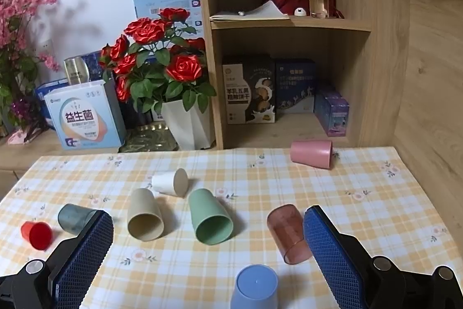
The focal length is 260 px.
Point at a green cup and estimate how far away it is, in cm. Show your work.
Position in the image: (213, 229)
Opposite edges: (202, 188), (218, 243)
Apparent size = √((218 - 202)² + (243 - 188)²) = 57 px
Actual size ≈ 11.4 cm
Distance from the camera = focal length · actual size / apparent size = 260 · 11.4 / 57 = 52.0 cm
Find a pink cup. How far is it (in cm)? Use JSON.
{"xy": [314, 153], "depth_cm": 58.9}
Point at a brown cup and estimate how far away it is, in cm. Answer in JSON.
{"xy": [284, 220], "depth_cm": 40.5}
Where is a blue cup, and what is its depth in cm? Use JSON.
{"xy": [254, 302], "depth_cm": 25.9}
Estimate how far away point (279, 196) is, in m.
0.542
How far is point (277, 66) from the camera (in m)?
0.849
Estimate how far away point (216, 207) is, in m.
0.454
